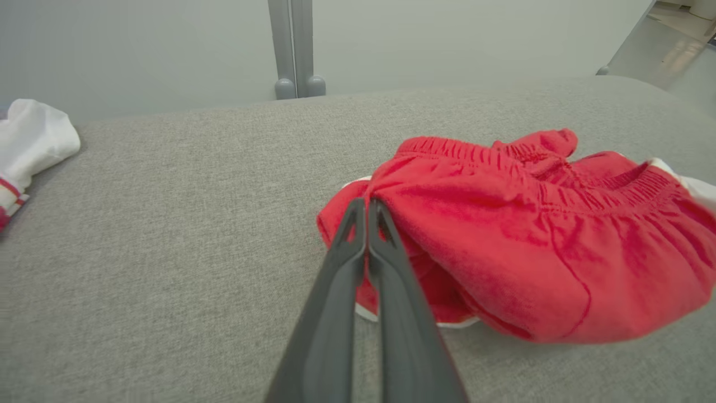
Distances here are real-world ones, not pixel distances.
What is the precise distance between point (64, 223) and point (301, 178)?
149 millimetres

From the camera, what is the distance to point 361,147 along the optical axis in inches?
9.05

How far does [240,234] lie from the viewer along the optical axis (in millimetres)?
164

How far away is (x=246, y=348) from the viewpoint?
125 millimetres

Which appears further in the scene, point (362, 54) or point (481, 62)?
point (481, 62)

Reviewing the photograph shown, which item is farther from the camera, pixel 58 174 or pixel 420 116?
pixel 420 116

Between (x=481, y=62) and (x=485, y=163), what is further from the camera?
(x=481, y=62)

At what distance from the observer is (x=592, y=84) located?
0.391 metres

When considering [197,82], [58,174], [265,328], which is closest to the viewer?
[265,328]

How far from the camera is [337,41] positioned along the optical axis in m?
0.535

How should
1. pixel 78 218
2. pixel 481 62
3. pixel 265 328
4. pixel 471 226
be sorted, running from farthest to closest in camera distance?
pixel 481 62 > pixel 78 218 > pixel 265 328 > pixel 471 226

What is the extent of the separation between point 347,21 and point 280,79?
0.563ft

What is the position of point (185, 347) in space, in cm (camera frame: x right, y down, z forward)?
(-7.9, 7.2, 12.3)

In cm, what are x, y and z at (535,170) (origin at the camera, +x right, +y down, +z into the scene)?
(8.9, -1.1, 13.6)

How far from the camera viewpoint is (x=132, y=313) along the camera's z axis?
130 mm

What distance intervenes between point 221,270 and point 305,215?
5.7 cm

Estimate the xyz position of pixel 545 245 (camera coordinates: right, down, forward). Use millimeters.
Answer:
(72, 20, 103)

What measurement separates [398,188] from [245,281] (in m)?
0.102

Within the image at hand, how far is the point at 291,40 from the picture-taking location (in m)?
0.509

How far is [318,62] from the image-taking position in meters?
0.555

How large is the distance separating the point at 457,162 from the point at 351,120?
0.164m

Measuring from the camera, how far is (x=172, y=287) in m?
0.140

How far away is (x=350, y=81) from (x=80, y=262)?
0.559 meters
